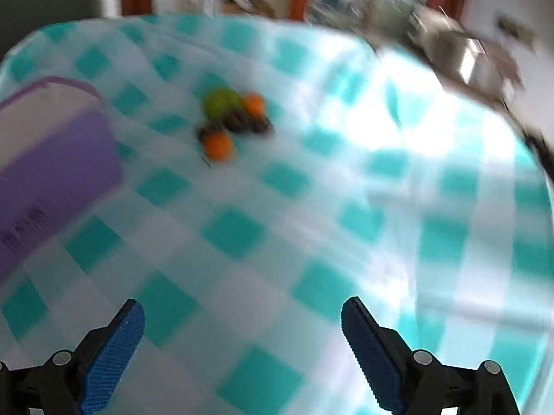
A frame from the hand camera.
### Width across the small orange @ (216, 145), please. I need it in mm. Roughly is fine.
approximately 41 millimetres

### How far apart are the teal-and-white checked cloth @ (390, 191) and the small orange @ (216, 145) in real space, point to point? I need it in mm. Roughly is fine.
approximately 241 millimetres

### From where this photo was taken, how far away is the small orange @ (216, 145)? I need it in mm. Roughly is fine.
approximately 348 millimetres

